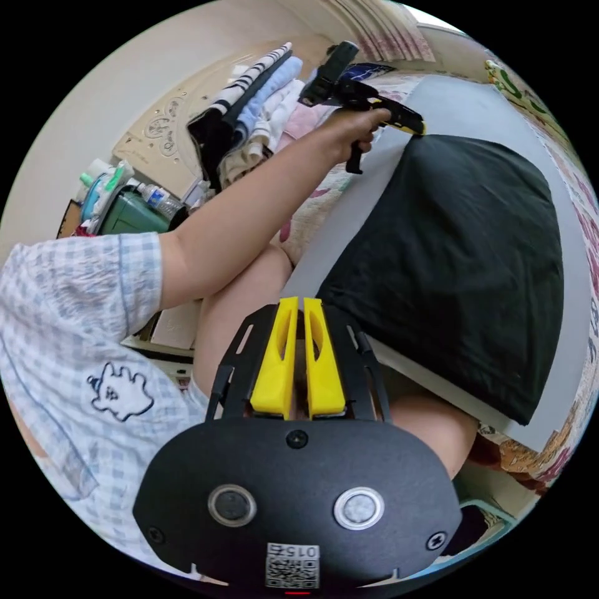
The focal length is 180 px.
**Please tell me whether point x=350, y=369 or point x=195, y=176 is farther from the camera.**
Point x=195, y=176

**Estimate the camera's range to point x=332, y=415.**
Roughly 5.9 cm

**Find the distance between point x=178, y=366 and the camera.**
Roughly 135.8 cm

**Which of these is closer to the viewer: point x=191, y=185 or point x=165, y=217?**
Point x=165, y=217

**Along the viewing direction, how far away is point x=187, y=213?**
Roughly 78.3 cm

